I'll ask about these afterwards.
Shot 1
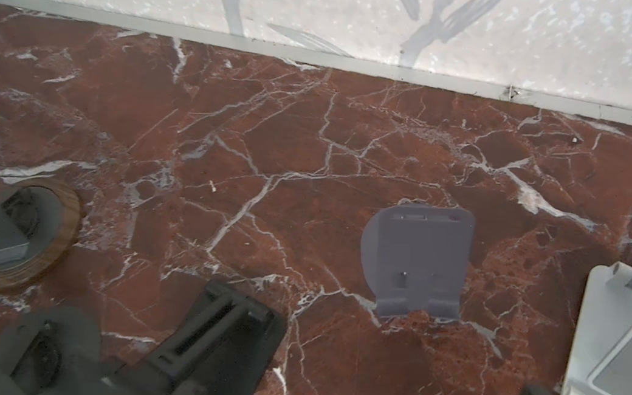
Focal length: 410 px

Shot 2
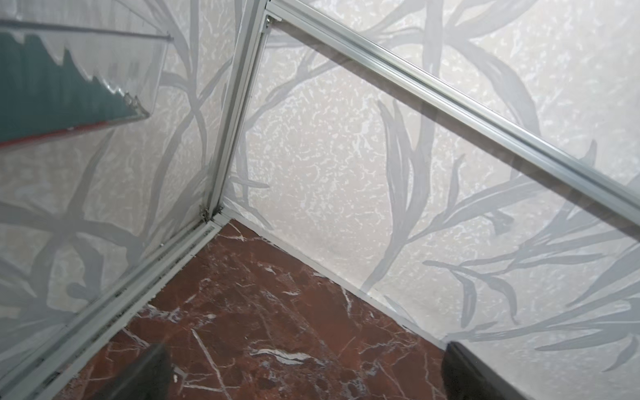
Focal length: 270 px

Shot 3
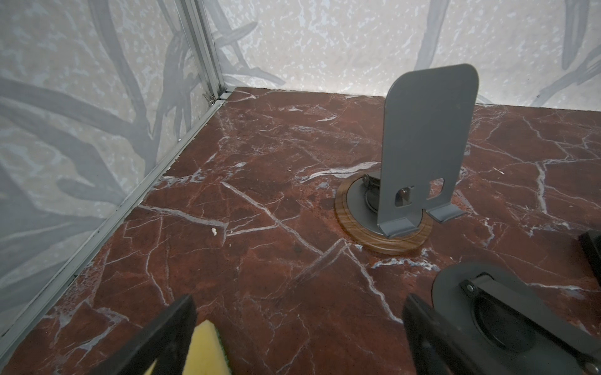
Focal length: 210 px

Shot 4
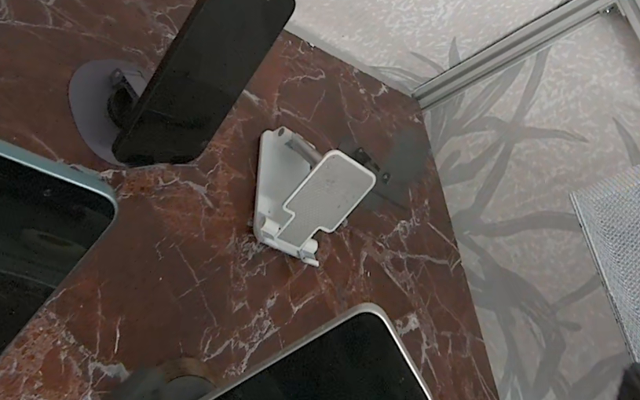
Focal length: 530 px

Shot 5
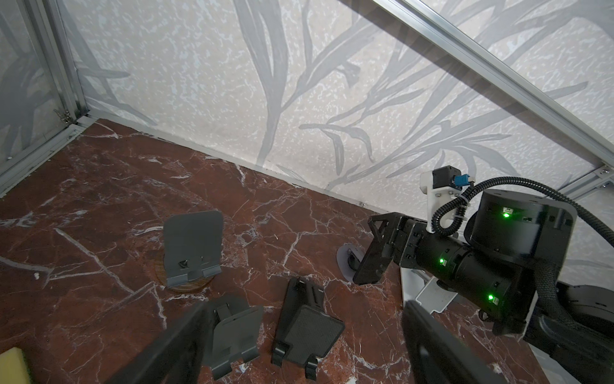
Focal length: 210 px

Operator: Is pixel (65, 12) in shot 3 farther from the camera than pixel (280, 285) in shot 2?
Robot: no
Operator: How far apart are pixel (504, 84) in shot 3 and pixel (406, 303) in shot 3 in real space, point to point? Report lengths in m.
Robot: 0.451 meters
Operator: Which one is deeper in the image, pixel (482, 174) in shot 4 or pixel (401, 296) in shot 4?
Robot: pixel (482, 174) in shot 4
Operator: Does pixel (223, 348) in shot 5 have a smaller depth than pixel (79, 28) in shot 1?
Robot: yes
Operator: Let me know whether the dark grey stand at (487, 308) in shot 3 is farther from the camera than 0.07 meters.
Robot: yes
